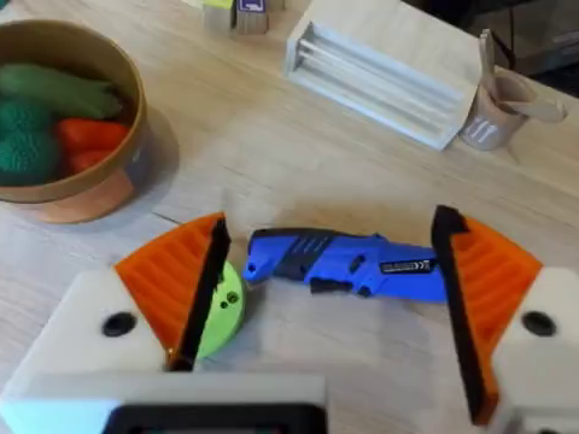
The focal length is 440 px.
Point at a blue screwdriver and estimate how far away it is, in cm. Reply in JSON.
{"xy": [344, 262], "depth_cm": 35.9}
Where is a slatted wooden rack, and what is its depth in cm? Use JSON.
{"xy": [391, 74], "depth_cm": 44.5}
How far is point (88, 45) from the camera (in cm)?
34.4
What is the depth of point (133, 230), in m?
0.380
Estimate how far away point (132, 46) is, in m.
0.457
